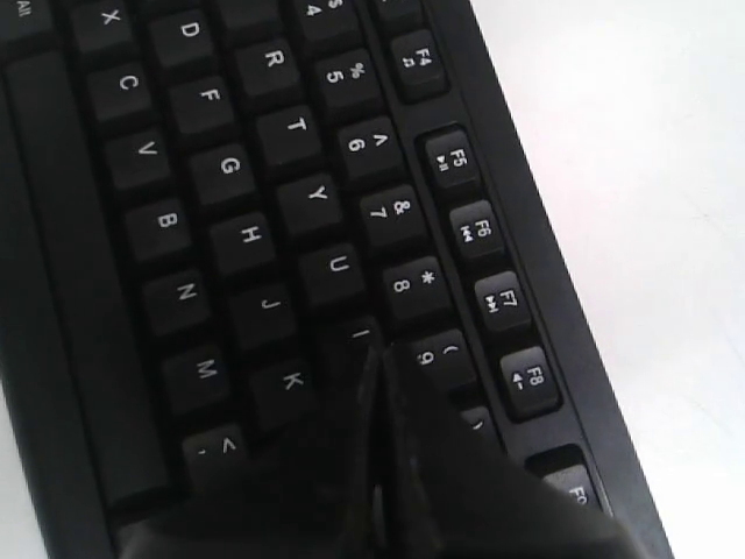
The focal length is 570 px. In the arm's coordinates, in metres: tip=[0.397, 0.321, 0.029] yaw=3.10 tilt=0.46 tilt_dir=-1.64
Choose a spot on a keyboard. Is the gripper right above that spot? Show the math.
Keyboard: at (257, 189)
Spot straight below the gripper: (375, 403)
Gap right in the picture ≈ -0.031 m
Gap up in the picture ≈ 0.052 m
Picture right, in the arm's axes = (cos(yaw), sin(yaw)) = (cos(3.10), sin(3.10)) = (-0.999, 0.042)
Picture up, in the arm's axes = (-sin(yaw), cos(yaw)) = (-0.042, -0.999)
Move = gap right · picture right + gap up · picture up = -0.031 · (-0.999, 0.042) + 0.052 · (-0.042, -0.999) = (0.029, -0.053) m
Target = tip + move = (0.397, 0.321) + (0.029, -0.053) = (0.426, 0.268) m
Length of the move = √(0.029² + (-0.053)²) = 0.060 m
Lined up (within 0.02 m)? 0.060 ≥ 0.02, so no
